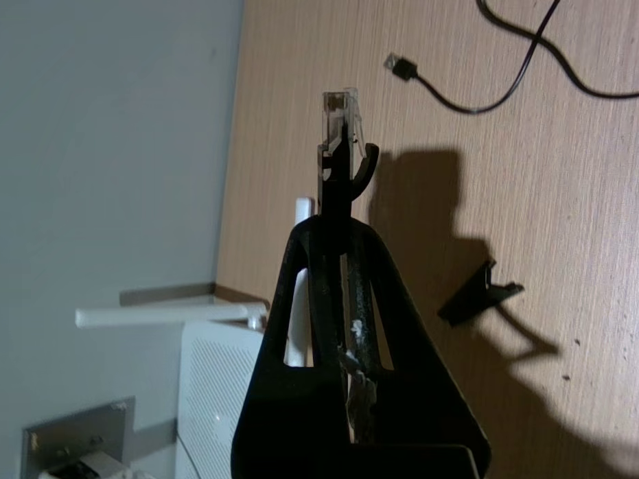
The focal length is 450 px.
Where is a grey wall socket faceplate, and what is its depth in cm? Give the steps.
Pixel: (61, 440)
Opposite edges: (22, 450), (131, 429)
Span in the image = √((131 − 22)² + (450 − 429)²) = 111 px
Actual span ≈ 10.1 cm
Depth = focal length × actual span ÷ span in the image = 450 × 10.1 ÷ 111 = 40.9 cm
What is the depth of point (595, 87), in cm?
31.2
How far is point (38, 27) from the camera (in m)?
0.329
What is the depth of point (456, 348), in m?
0.365
